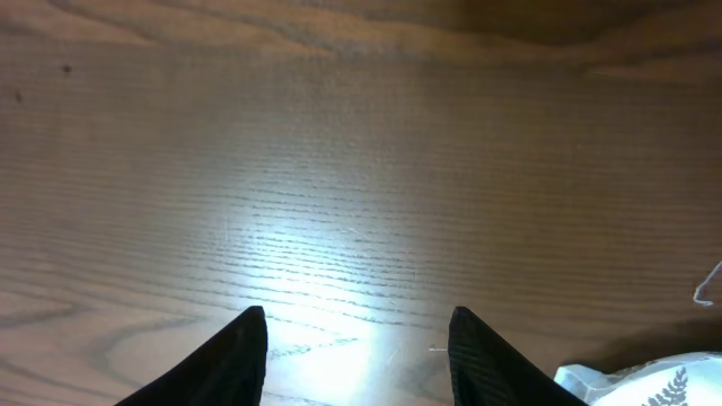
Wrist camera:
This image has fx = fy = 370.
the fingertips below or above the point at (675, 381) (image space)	above
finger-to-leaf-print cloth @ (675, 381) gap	0.242 metres
